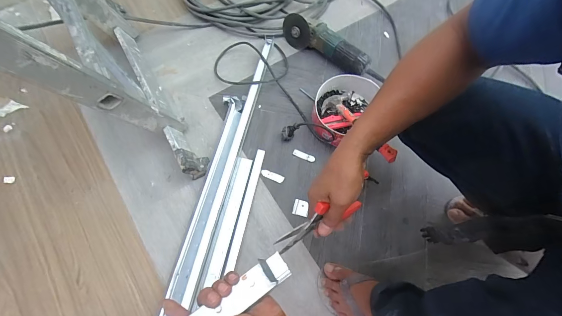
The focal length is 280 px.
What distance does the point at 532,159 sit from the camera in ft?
1.555

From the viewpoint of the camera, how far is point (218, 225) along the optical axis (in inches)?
25.06

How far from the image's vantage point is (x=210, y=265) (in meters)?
0.608

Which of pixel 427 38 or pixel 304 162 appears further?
pixel 304 162

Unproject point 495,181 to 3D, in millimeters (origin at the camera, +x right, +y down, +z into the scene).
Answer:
(396, 44, 521)

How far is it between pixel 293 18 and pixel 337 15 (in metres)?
0.186

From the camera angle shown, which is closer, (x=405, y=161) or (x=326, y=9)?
(x=405, y=161)

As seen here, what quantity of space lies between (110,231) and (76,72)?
1.244ft

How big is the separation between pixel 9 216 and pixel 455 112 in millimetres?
946

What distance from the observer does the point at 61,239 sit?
0.629 metres

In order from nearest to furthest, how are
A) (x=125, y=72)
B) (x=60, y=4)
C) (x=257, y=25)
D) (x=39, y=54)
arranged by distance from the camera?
(x=39, y=54)
(x=60, y=4)
(x=125, y=72)
(x=257, y=25)

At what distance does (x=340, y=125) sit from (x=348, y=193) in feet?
1.179

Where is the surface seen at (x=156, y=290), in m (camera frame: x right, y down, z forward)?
(-0.266, 0.284, 0.602)

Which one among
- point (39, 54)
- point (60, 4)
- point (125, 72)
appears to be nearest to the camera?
point (39, 54)

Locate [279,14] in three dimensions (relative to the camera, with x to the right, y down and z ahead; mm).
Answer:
(-4, -439, 861)

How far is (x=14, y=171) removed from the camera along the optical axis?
0.674 metres

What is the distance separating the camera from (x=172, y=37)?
825 mm

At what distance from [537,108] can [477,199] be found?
19.2cm

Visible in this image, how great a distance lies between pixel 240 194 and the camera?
0.665 meters

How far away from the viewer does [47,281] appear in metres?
0.602

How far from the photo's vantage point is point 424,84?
1.250 ft

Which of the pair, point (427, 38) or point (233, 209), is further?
point (233, 209)

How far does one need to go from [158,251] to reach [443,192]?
2.282ft
